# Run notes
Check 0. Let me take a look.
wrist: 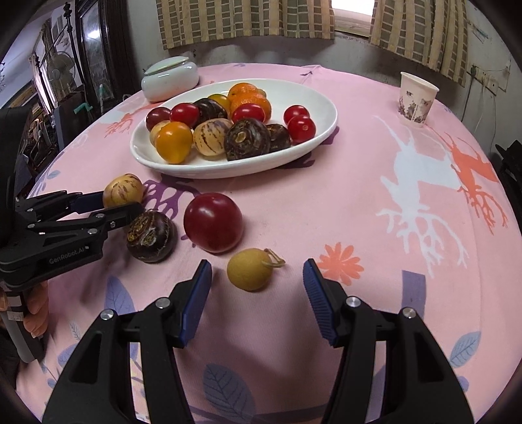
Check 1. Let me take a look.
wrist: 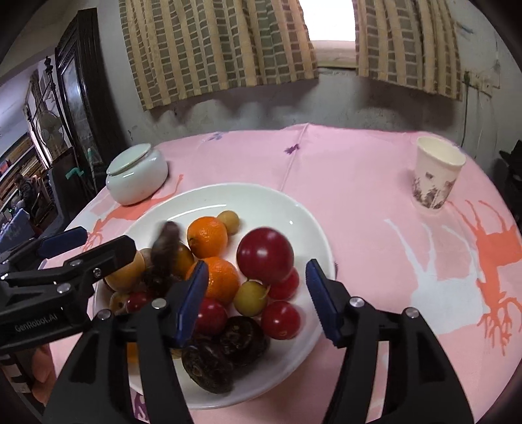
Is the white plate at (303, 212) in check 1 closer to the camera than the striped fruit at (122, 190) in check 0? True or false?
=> false
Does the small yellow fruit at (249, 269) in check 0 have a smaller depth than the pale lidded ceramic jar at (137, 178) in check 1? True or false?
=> true
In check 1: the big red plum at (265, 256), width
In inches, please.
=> about 1.6 inches
